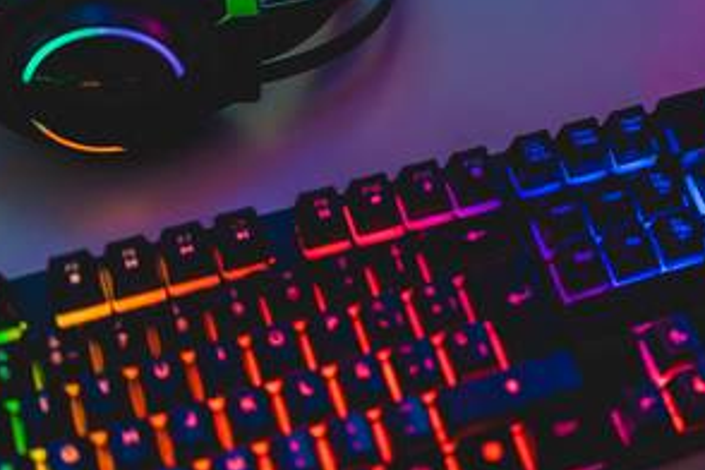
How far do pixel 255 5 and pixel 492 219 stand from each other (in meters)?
0.14

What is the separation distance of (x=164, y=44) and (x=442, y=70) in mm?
148

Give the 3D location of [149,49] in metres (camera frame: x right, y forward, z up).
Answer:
(-0.09, 0.54, 0.08)

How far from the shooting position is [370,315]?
1.64 feet

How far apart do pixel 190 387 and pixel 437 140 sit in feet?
0.60

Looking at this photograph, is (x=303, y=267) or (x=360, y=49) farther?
(x=360, y=49)

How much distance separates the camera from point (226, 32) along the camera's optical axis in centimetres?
55

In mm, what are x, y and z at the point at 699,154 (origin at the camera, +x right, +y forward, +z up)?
(151, 535, 35)

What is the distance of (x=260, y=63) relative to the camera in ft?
1.90

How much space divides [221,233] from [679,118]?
0.21 metres

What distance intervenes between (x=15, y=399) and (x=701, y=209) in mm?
286

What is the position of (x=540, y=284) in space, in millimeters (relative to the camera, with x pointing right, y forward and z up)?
(78, 515, -20)

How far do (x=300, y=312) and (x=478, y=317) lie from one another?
71mm

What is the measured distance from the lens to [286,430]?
0.48 m

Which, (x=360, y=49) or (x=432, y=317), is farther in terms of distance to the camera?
(x=360, y=49)

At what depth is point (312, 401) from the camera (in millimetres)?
477

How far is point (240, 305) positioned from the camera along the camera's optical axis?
502 millimetres

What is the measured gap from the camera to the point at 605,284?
512 mm

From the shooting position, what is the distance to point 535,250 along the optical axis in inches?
20.6

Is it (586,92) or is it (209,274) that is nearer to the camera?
(209,274)

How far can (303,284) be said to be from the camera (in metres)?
0.51
